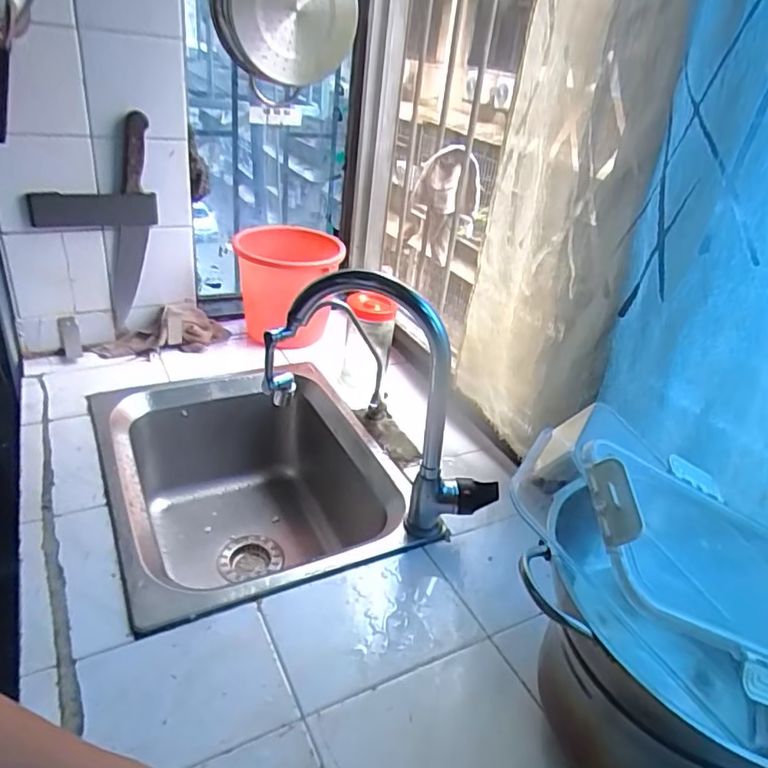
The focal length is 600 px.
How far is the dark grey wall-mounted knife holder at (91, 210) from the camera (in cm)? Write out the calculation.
Edges: (27, 209), (158, 209)
True size ≈ 21.6 cm
Apparent size = 158 - 27 = 131 px
Depth = focal length * true size / apparent size = 600 * 21.6 / 131 = 98.9 cm
